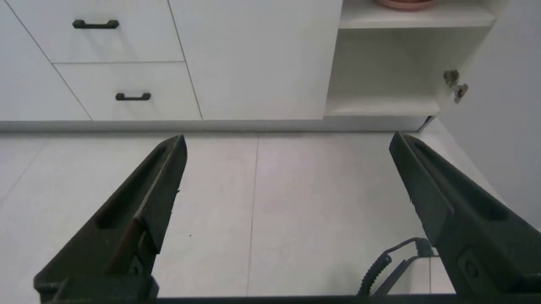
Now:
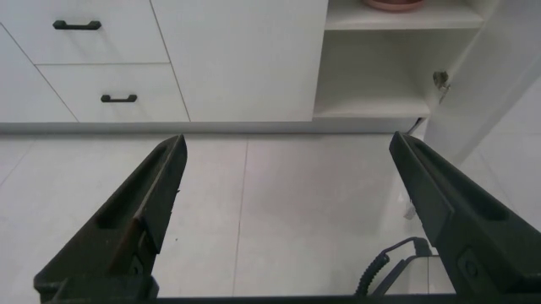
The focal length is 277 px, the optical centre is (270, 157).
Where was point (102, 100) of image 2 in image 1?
[117, 98]
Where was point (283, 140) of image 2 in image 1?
[293, 139]
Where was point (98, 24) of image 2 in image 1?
[116, 23]
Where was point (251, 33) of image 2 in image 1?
[266, 32]
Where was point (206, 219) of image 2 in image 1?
[219, 216]
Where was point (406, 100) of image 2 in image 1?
[416, 99]
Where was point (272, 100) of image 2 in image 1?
[284, 98]
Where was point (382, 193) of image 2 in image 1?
[393, 191]
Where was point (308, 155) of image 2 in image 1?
[318, 154]
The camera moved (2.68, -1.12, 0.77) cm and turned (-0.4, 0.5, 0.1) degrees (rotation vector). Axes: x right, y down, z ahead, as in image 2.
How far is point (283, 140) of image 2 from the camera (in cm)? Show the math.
Match in image 1: (293, 139)
Lens distortion: small
Corrected for the turn = (293, 139) rotated by (0.4, -0.5, -0.1) degrees = (291, 137)
Parallax in x = 291 − 283 = 8 px, too small to triangulate
Estimated depth ≈ 92.9 cm
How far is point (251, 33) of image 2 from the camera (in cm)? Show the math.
Match in image 1: (266, 32)
Lens distortion: small
Corrected for the turn = (266, 32) rotated by (0.4, -0.5, -0.1) degrees = (263, 30)
Parallax in x = 263 − 251 = 12 px
Pixels from centre = 263 − 270 = -7 px
Depth = (focal length × move right − pixels from centre × move ahead) ÷ parallax = (277 × 2.68 − (-7) × 0.77) ÷ 12 = (742.36 − (-5.39)) ÷ 12 = 747.75 ÷ 12 = 62.3 cm
